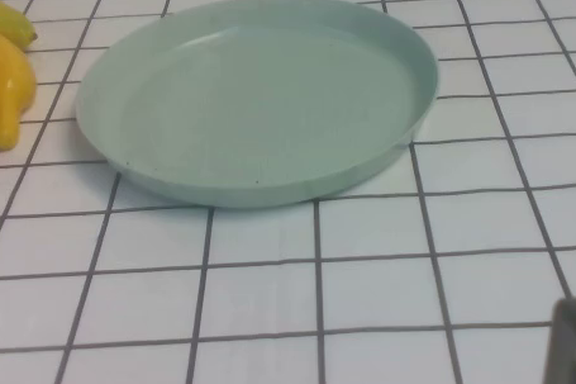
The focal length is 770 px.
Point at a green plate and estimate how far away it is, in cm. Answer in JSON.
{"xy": [247, 103], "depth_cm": 41.4}
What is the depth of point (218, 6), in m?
0.468
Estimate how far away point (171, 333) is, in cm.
29.5
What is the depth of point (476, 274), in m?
0.313
